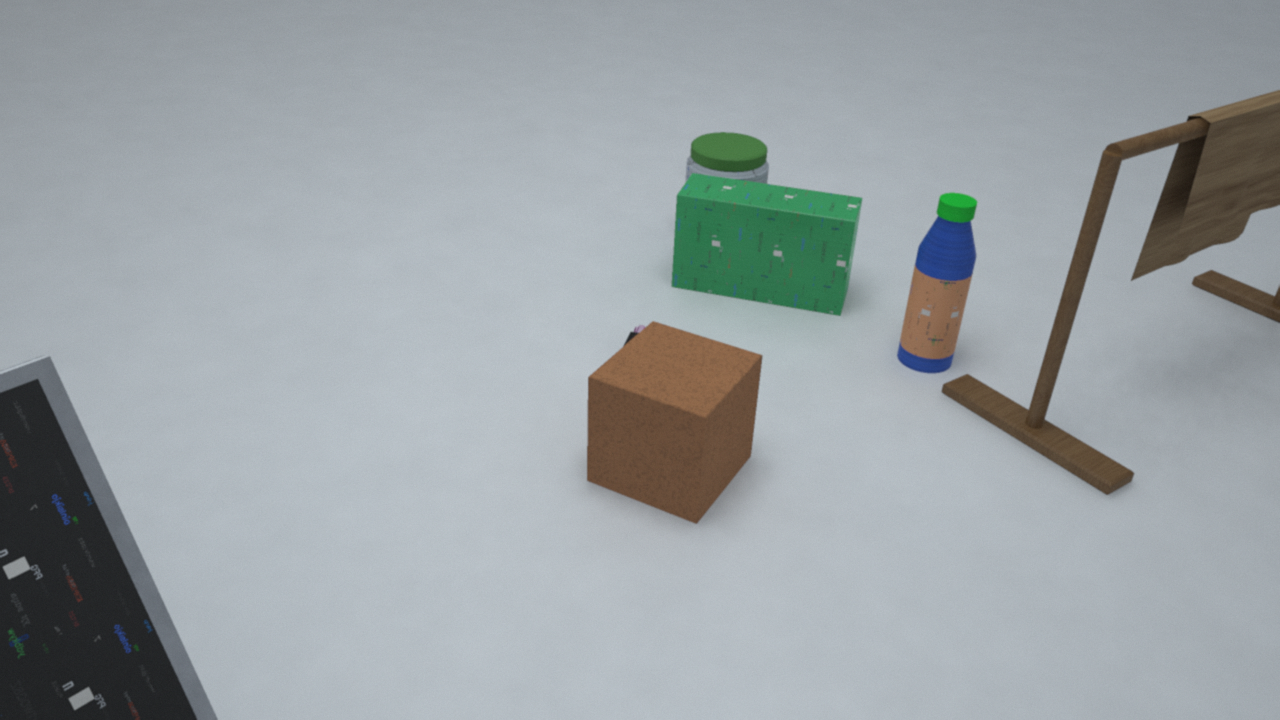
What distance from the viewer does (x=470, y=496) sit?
0.738m

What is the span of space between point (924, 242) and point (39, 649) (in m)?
0.680

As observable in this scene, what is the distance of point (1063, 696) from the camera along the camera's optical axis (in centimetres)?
60.4

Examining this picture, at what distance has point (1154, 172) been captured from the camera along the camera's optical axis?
1.331 m

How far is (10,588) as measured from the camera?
484 millimetres

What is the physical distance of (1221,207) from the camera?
0.806 m

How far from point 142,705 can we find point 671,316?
56.9 centimetres

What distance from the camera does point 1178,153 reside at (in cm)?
77.1

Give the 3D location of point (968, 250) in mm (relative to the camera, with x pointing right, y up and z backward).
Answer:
(269, 90, -844)

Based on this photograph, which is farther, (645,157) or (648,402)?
(645,157)

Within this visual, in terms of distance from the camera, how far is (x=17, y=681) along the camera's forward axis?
0.485 meters

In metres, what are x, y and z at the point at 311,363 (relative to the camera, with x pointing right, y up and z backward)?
(-0.279, -0.003, -0.878)

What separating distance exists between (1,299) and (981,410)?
0.878 m

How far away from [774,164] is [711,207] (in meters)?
0.376

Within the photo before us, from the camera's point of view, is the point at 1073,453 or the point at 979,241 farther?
the point at 979,241

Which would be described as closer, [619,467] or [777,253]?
[619,467]

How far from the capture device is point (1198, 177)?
30.08 inches
